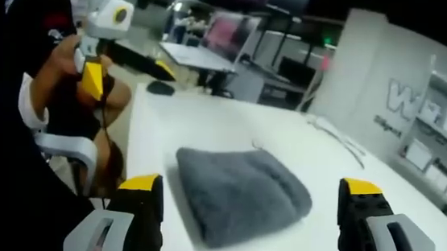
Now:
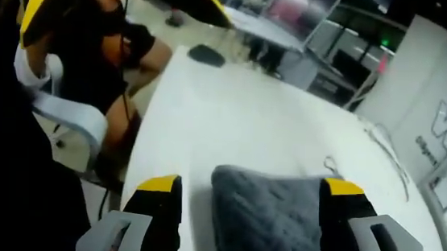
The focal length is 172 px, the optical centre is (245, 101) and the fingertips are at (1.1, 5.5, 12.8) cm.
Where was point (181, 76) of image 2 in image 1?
[145, 108]
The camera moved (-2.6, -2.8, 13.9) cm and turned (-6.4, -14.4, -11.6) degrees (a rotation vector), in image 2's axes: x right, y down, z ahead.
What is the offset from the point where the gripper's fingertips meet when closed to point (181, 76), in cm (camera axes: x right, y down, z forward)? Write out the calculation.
Same point in image 1: (145, 108)
Lens distortion: too large to triangulate
Depth ≈ 32.6 cm
Right of the camera ≈ -12.9 cm
Down from the camera ≈ -5.0 cm
Offset = (right, down, depth) - fingertips = (-12.9, -5.0, 32.6) - (1.1, 5.5, 12.8) = (-14.0, -10.5, 19.8) cm
Between the fingers? no
